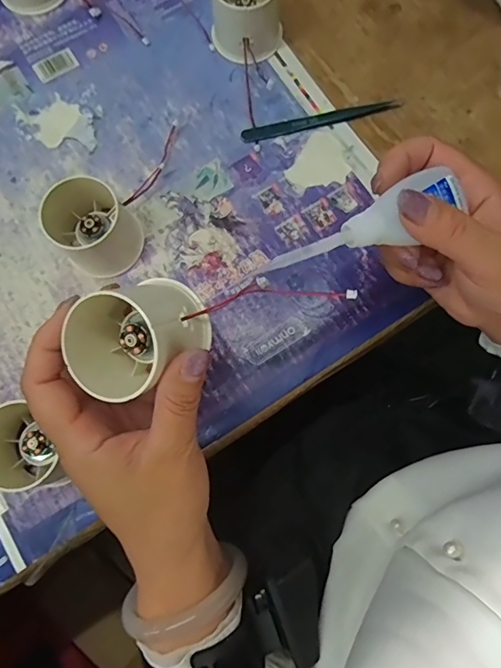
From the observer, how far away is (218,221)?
34.5cm

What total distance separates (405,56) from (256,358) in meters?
0.281

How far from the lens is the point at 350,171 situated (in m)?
0.350

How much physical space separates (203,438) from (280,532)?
86 millimetres

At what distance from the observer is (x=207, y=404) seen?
320mm

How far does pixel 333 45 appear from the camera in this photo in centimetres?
37.2

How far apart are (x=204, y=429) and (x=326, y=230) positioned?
0.169 metres

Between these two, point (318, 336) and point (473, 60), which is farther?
point (473, 60)

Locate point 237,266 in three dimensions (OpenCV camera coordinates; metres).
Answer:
(-0.009, -0.050, 0.337)

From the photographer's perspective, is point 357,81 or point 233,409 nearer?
point 233,409

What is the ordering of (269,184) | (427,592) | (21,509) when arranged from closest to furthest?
(427,592), (21,509), (269,184)

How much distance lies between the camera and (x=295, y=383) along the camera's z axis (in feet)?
1.055

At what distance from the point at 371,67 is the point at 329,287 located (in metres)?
0.192

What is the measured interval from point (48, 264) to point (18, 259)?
2.3cm

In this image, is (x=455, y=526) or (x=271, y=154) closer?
(x=455, y=526)

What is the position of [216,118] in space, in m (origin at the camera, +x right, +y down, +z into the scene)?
(-0.026, -0.171, 0.361)

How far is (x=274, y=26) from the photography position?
1.203 feet

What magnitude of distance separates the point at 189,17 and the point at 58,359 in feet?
1.030

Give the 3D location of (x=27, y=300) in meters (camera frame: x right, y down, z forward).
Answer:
(-0.160, -0.024, 0.338)

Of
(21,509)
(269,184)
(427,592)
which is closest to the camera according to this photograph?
(427,592)

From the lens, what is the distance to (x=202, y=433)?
0.315 meters

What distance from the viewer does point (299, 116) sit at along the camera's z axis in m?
0.360

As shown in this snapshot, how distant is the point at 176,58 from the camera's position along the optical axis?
370mm
